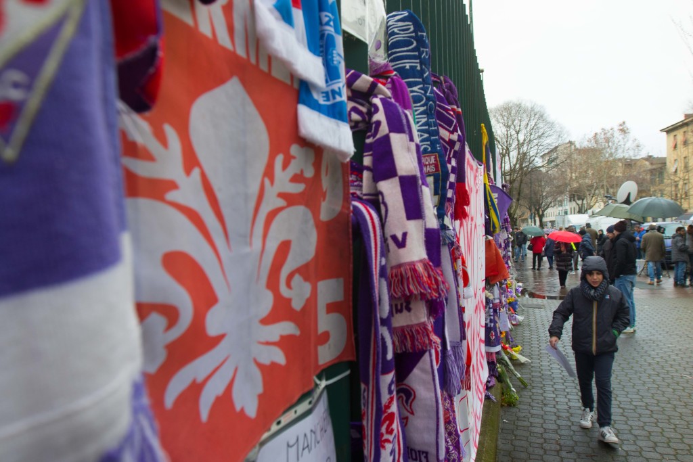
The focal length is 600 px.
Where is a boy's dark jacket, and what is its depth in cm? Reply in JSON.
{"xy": [591, 313], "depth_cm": 436.8}
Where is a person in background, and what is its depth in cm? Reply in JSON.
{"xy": [593, 339], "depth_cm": 432.1}
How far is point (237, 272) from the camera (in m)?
1.566
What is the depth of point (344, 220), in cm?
191.0
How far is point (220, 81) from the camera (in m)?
1.542
